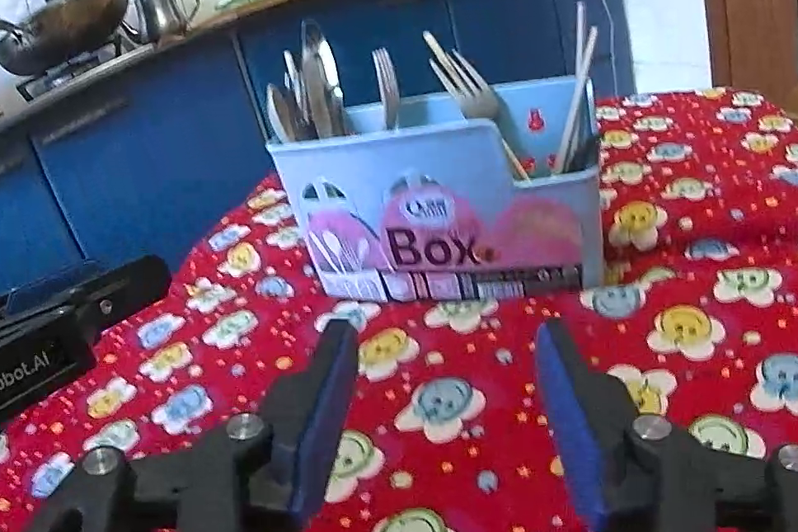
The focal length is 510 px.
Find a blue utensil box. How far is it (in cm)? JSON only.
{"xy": [417, 209], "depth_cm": 27.9}
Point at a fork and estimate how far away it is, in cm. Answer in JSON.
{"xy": [472, 93], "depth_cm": 29.8}
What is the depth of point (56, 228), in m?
0.621
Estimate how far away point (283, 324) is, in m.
0.312
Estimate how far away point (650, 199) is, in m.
0.339
